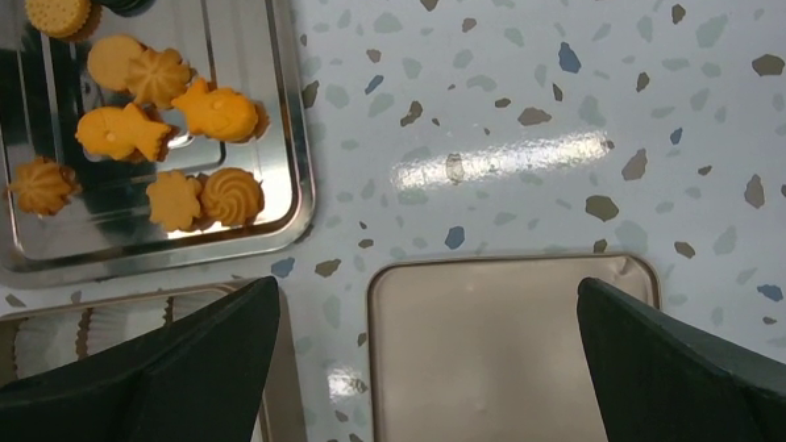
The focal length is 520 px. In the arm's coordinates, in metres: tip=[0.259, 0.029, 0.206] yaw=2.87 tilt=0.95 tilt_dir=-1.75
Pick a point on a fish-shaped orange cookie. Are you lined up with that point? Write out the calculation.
Fish-shaped orange cookie: pixel (115, 133)
Spot straight below the gripper: (470, 274)
Offset right in the image: about -0.244 m
Offset up in the image: about 0.098 m
Image right, in the arm's axes = (cos(yaw), sin(yaw)) = (cos(2.87), sin(2.87)) = (-0.963, 0.268)
Image up, in the arm's axes = (-sin(yaw), cos(yaw)) = (-0.268, -0.963)
Move = offset right * image right + offset up * image up = -0.244 * (-0.963, 0.268) + 0.098 * (-0.268, -0.963) = (0.209, -0.160) m
Goal = tip + move = (0.259, 0.029) + (0.209, -0.160) = (0.468, -0.131) m
Distance to move = sqrt(0.209^2 + (-0.160)^2) = 0.263 m
Lined up (within 0.02 m)? 0.263 >= 0.02, so no
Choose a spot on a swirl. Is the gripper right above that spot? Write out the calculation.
Swirl: pixel (232, 196)
Spot straight below the gripper: (470, 274)
Offset right in the image: about -0.159 m
Offset up in the image: about 0.052 m
Image right, in the arm's axes = (cos(yaw), sin(yaw)) = (cos(2.87), sin(2.87)) = (-0.963, 0.268)
Image up, in the arm's axes = (-sin(yaw), cos(yaw)) = (-0.268, -0.963)
Move = offset right * image right + offset up * image up = -0.159 * (-0.963, 0.268) + 0.052 * (-0.268, -0.963) = (0.139, -0.093) m
Goal = tip + move = (0.259, 0.029) + (0.139, -0.093) = (0.398, -0.064) m
Distance to move = sqrt(0.139^2 + (-0.093)^2) = 0.167 m
Lined up (within 0.02 m)? 0.167 >= 0.02, so no
